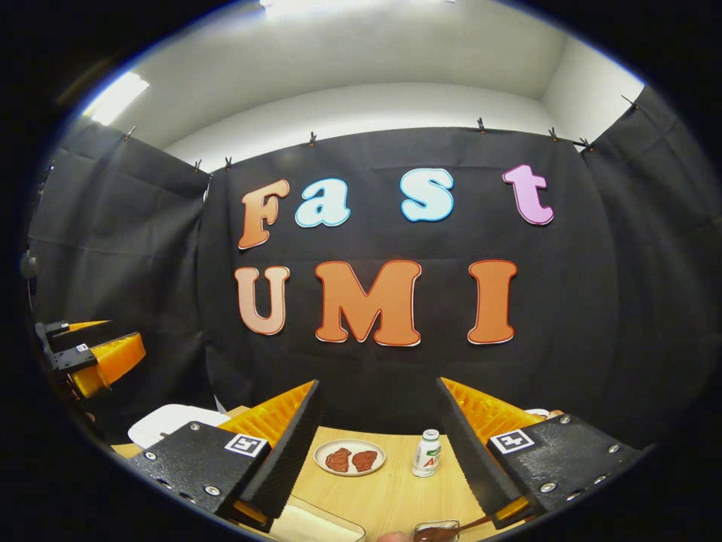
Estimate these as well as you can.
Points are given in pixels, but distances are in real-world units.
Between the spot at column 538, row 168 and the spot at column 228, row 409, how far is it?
approximately 182.6 cm
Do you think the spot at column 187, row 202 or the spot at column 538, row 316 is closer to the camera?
the spot at column 538, row 316
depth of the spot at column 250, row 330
approximately 85.8 cm
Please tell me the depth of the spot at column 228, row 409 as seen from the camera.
approximately 84.0 cm
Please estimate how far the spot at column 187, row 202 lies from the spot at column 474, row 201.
approximately 130.0 cm
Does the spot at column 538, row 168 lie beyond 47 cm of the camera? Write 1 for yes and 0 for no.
1
